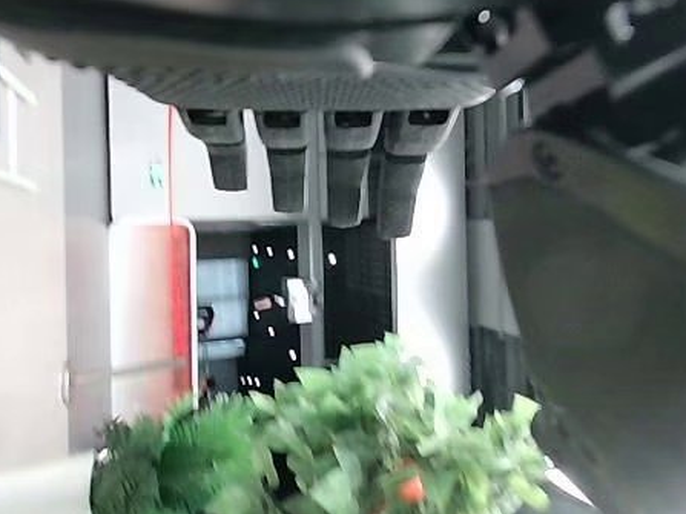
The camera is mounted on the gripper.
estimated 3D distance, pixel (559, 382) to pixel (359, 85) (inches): 2.3
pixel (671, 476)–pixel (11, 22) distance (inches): 4.1
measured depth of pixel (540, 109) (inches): 2.6
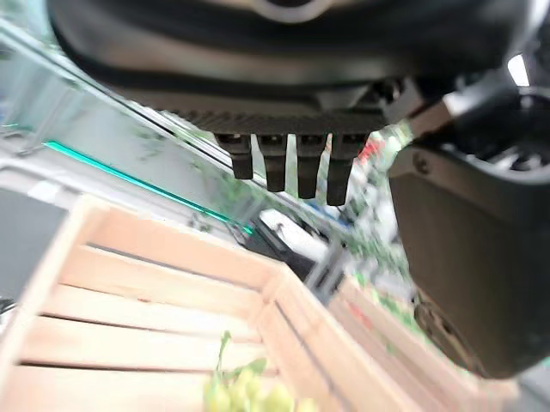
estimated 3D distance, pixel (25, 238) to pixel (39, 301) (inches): 10.1
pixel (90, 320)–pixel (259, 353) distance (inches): 9.4
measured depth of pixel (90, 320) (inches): 12.3
